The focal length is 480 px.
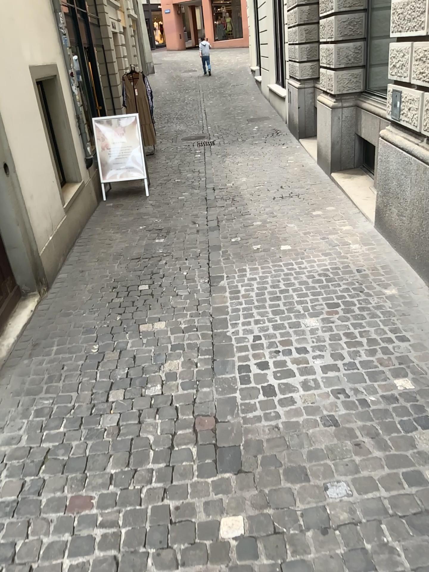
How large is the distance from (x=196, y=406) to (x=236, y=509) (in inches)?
27.2

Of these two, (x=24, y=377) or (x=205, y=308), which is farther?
(x=205, y=308)

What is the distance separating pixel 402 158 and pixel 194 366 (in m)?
2.38

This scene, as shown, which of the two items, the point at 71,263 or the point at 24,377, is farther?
the point at 71,263

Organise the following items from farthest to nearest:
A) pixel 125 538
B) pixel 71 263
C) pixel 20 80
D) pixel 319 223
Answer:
1. pixel 319 223
2. pixel 71 263
3. pixel 20 80
4. pixel 125 538

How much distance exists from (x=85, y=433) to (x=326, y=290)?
6.67 feet

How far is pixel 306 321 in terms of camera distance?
3.20 meters

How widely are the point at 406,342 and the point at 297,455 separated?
1.14 metres

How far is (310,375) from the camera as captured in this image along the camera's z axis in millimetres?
2658

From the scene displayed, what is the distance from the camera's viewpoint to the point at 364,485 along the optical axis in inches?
76.4

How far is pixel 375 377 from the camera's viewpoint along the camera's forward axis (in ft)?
8.45

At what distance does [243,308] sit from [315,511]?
1.76 meters

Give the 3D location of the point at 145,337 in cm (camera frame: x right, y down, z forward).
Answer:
(-46, 39, 321)

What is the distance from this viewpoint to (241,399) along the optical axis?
8.30 ft

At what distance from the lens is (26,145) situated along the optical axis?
4.06 metres

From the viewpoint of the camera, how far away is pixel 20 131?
12.5 ft

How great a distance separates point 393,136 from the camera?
3.86m

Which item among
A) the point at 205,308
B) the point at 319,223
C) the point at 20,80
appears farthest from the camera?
the point at 319,223

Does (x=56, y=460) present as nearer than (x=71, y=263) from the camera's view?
Yes

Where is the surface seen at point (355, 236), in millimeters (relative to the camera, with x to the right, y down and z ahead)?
(1347, -408, 4520)

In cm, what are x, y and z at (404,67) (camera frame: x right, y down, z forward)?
(143, -160, 357)

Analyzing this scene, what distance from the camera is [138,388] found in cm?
270

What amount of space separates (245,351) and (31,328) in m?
1.60
